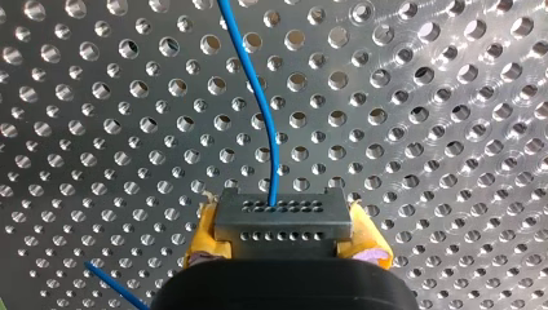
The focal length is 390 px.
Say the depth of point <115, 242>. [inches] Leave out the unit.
10.1
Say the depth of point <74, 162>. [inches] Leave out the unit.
8.8
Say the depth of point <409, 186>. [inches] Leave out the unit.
8.7
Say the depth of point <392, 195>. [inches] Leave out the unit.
8.9
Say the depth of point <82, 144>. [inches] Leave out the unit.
8.6
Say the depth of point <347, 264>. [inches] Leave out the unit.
3.4
